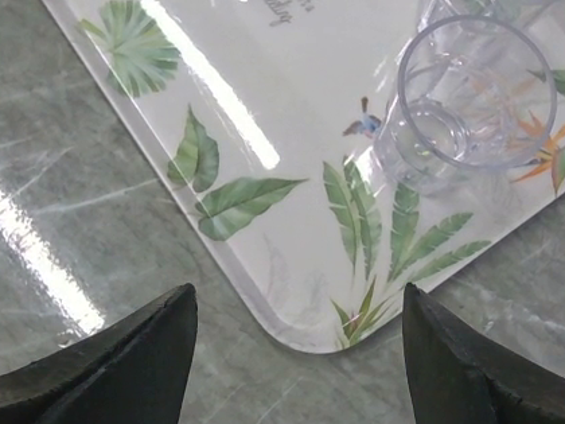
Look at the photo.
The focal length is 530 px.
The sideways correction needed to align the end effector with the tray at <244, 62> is 0.04 metres left.
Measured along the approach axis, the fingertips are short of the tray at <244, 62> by 0.23 metres.
